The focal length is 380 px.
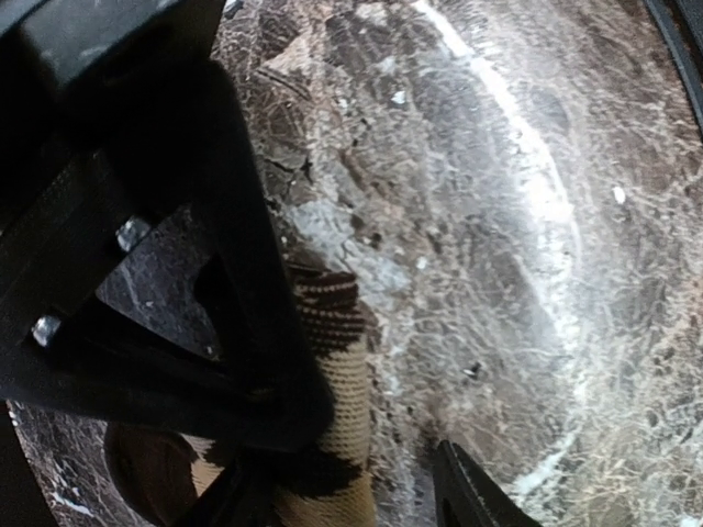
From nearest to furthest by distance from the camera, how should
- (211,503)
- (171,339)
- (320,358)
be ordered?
1. (211,503)
2. (320,358)
3. (171,339)

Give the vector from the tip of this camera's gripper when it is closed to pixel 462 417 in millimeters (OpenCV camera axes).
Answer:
(33, -9, 9)

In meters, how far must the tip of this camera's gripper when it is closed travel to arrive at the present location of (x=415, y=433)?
0.024

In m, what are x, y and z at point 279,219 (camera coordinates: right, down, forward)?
(-0.018, -0.014, 0.109)

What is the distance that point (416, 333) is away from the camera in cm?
10.3

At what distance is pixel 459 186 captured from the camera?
9.8 cm

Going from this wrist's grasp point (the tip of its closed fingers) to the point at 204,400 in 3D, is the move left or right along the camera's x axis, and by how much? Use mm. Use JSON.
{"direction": "left", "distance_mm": 29}

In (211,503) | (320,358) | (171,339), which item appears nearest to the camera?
(211,503)

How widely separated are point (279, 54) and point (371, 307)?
0.084 metres

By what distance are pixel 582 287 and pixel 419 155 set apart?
2.37 inches

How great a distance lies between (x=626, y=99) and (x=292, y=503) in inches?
6.04

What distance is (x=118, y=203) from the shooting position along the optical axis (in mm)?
43

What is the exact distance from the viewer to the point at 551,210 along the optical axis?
9.3cm

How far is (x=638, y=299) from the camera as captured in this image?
0.291ft

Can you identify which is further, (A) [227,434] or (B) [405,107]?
(B) [405,107]

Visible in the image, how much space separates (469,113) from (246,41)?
7.6 cm

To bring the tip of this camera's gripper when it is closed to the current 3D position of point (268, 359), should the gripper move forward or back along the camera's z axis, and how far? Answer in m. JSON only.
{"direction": "back", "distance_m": 0.024}

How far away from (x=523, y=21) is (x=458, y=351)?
0.336ft

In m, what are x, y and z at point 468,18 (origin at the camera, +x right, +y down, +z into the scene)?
(0.038, -0.075, 0.093)

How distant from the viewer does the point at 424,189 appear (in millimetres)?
100

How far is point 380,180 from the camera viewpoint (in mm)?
102

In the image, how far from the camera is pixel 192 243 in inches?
4.54

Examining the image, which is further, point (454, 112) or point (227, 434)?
point (454, 112)

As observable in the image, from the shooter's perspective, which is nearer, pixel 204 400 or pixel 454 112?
pixel 204 400

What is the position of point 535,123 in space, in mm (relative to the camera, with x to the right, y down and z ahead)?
(55, -40, 92)

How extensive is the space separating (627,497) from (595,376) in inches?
2.26

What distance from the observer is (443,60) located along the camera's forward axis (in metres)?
0.096
